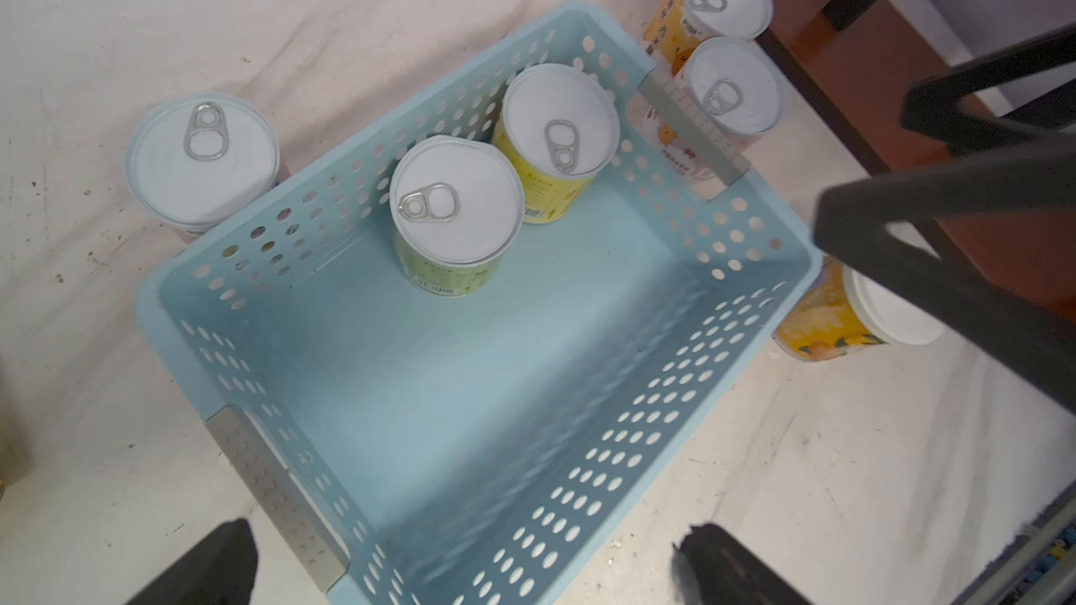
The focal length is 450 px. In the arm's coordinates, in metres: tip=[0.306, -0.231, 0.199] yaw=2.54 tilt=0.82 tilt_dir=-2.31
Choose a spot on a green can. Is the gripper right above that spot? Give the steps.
Green can: pixel (455, 201)
Where the gripper would land: (428, 497)
Error right in the picture ≈ 0.006 m
Error up in the picture ≈ 0.145 m
Picture right, in the arm's axes = (cos(yaw), sin(yaw)) = (cos(2.54), sin(2.54)) = (-0.824, 0.566)
Picture up, in the arm's axes = (-sin(yaw), cos(yaw)) = (-0.566, -0.824)
Move = error right × picture right + error up × picture up = 0.006 × (-0.824, 0.566) + 0.145 × (-0.566, -0.824) = (-0.087, -0.116) m
New position = tip + move = (0.306, -0.231) + (-0.087, -0.116) = (0.219, -0.347) m
Distance to move = √((-0.087)² + (-0.116)²) = 0.145 m
Lined up (within 0.02 m)? 0.145 ≥ 0.02, so no
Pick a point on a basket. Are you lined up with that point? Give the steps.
Basket: pixel (447, 441)
Where the gripper would land: (428, 497)
Error right in the picture ≈ 0.010 m
Error up in the picture ≈ 0.029 m
Picture right, in the arm's axes = (cos(yaw), sin(yaw)) = (cos(2.54), sin(2.54)) = (-0.824, 0.566)
Picture up, in the arm's axes = (-sin(yaw), cos(yaw)) = (-0.566, -0.824)
Move = error right × picture right + error up × picture up = 0.010 × (-0.824, 0.566) + 0.029 × (-0.566, -0.824) = (-0.025, -0.018) m
New position = tip + move = (0.306, -0.231) + (-0.025, -0.018) = (0.281, -0.249) m
Distance to move = √((-0.025)² + (-0.018)²) = 0.031 m
Lined up (within 0.02 m)? 0.031 ≥ 0.02, so no
